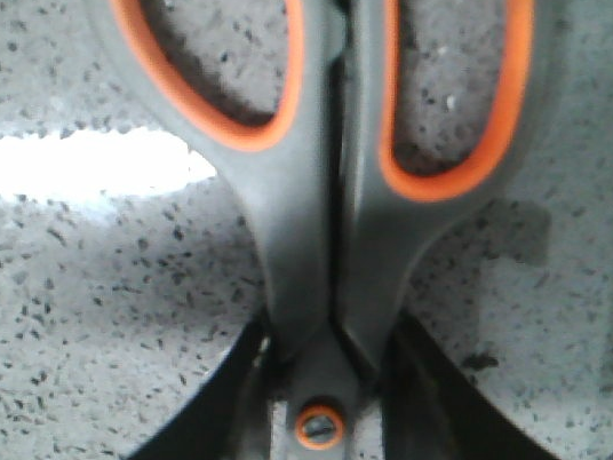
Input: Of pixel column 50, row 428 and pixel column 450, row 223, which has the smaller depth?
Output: Pixel column 450, row 223
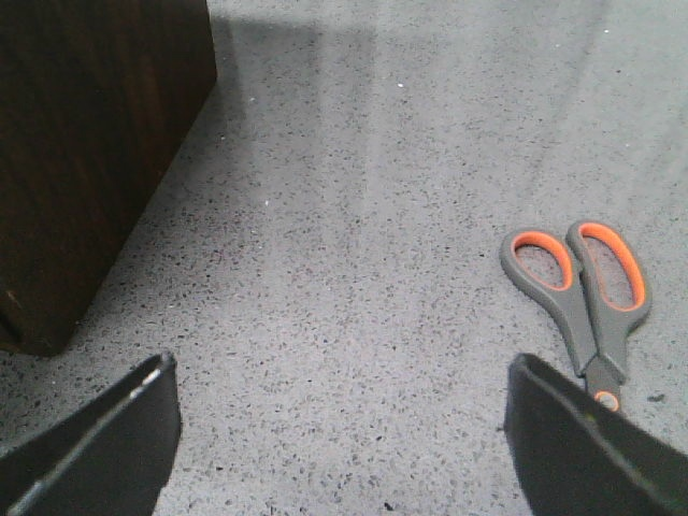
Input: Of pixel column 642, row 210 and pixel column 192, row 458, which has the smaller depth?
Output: Pixel column 192, row 458
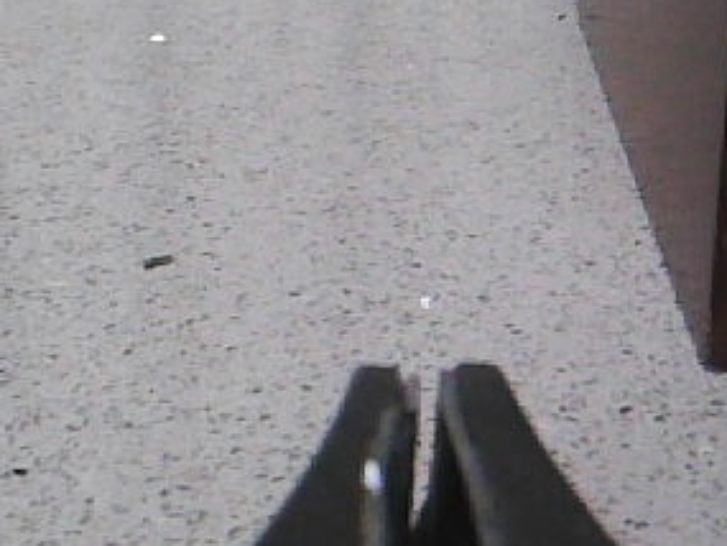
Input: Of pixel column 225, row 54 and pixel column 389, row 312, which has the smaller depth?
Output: Pixel column 389, row 312
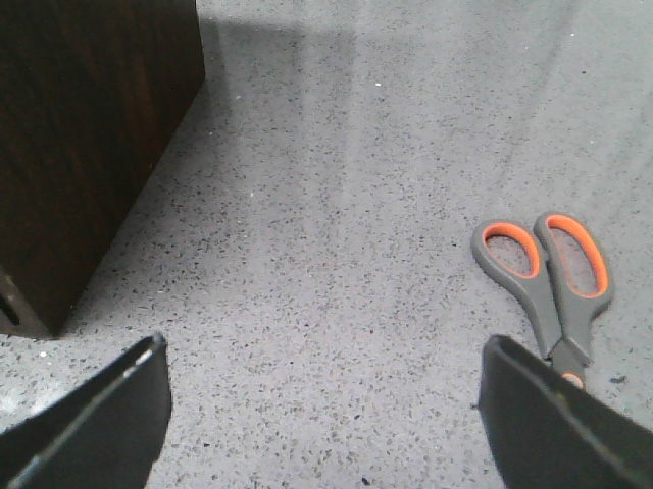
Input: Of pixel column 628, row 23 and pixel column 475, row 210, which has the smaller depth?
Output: Pixel column 475, row 210
